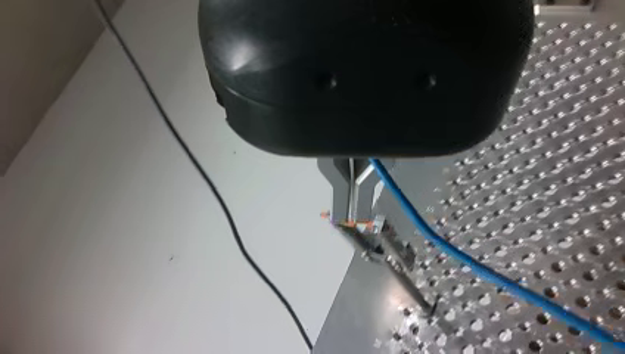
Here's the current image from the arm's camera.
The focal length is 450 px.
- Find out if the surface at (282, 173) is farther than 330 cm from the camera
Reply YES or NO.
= NO
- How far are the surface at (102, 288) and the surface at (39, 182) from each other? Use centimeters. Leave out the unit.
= 76
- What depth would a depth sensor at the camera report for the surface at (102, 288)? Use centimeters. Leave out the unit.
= 148
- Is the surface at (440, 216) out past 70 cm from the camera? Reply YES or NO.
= NO
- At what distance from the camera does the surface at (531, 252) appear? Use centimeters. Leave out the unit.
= 33
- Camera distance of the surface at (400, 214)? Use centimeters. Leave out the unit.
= 39
